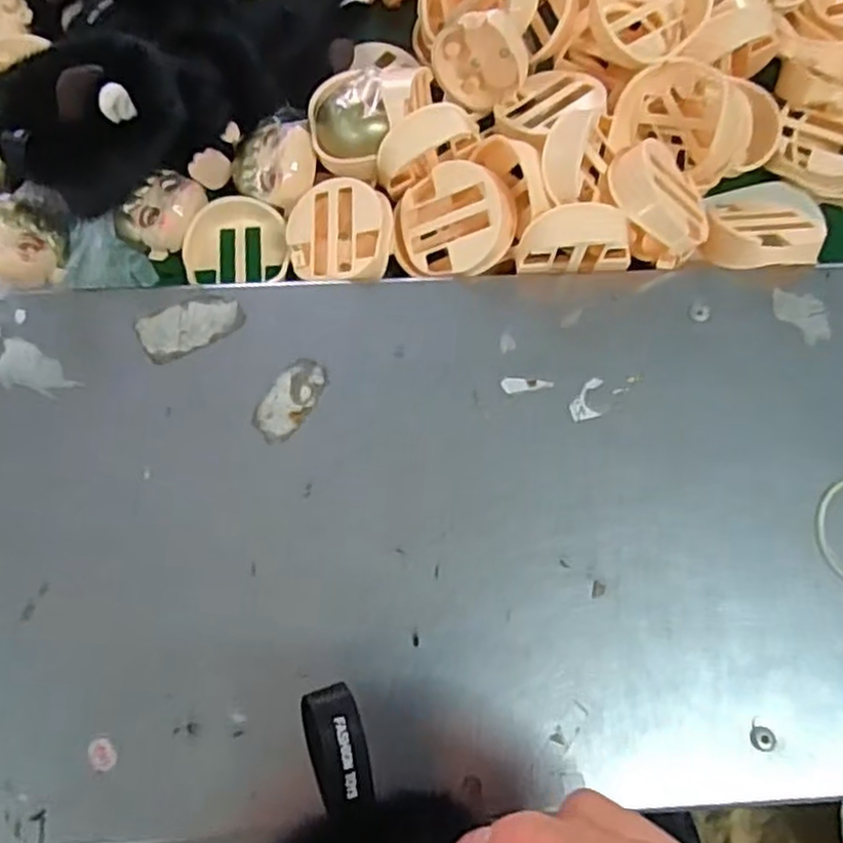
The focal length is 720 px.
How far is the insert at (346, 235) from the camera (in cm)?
36.5
